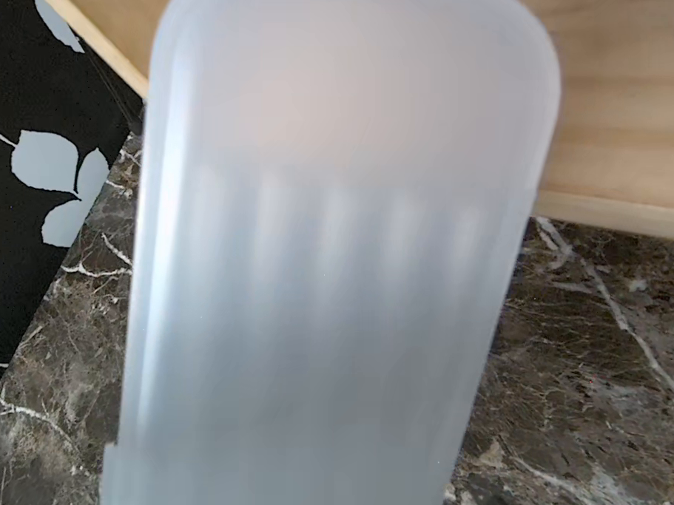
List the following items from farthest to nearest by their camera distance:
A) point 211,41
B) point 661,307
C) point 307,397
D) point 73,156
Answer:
1. point 73,156
2. point 661,307
3. point 307,397
4. point 211,41

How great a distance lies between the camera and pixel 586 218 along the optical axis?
0.15m

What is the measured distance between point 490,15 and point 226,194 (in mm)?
53

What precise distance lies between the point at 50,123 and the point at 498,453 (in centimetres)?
57.2

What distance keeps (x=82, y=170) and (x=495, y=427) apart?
1.811 feet

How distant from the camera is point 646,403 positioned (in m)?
0.31

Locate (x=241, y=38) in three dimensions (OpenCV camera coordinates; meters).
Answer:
(-0.016, -0.034, 0.081)

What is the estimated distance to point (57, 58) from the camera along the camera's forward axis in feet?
1.81

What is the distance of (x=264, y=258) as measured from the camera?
0.09 metres

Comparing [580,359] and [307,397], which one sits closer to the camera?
[307,397]

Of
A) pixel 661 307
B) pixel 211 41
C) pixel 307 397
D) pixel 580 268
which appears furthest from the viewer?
pixel 580 268

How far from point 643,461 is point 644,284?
0.09 metres

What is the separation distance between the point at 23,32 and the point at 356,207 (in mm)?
605

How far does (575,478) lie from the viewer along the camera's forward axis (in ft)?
1.01

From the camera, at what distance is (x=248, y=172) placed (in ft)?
0.29

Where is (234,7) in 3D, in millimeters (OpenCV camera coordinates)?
(-17, -38, 80)

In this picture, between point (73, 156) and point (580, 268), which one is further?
point (73, 156)

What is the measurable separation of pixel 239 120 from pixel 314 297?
34 mm

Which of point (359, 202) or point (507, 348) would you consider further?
point (507, 348)

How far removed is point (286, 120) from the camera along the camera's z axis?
87 mm

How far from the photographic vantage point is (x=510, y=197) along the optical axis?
10.1 cm

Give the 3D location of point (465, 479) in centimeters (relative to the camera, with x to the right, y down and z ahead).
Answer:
(7.2, 12.7, 32.5)

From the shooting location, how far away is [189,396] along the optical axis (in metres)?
0.10
